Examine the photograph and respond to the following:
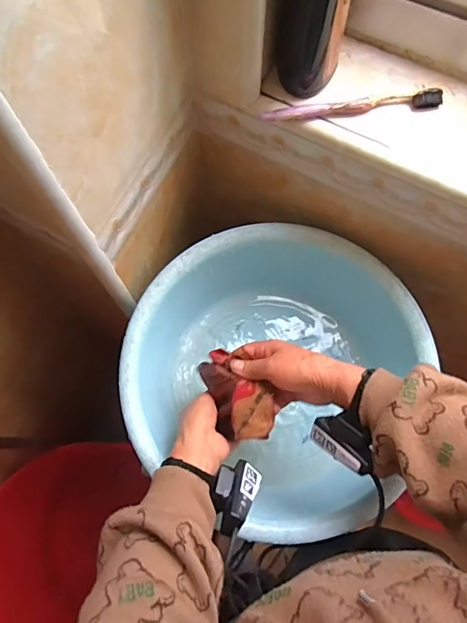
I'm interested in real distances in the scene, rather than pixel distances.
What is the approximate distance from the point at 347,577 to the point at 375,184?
0.378 m

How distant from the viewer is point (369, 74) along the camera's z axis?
1.567 feet

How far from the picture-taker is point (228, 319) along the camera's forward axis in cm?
69.7

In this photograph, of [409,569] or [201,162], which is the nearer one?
[409,569]

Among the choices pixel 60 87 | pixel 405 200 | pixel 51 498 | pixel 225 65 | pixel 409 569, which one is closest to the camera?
pixel 60 87

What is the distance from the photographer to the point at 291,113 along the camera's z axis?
0.457m

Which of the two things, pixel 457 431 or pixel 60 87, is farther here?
pixel 457 431

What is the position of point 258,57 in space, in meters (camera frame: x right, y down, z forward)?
(0.024, -0.241, 0.427)

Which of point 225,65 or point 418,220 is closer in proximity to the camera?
point 225,65

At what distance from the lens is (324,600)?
0.318m

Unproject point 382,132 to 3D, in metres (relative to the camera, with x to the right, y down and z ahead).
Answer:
(0.148, -0.179, 0.455)

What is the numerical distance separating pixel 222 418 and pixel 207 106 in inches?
14.37

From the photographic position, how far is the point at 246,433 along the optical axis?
0.512 metres

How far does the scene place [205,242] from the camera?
58.9cm

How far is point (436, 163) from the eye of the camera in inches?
17.81

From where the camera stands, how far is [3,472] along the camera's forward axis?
86.8 cm

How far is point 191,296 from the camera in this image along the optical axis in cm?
67.6

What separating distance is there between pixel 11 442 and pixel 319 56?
790mm

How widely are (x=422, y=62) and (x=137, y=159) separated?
12.42 inches

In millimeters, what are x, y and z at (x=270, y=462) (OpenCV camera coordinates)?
(52, 211, 640)

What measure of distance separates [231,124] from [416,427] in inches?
14.91

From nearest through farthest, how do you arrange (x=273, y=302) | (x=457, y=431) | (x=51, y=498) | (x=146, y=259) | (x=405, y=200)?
(x=457, y=431)
(x=405, y=200)
(x=146, y=259)
(x=273, y=302)
(x=51, y=498)
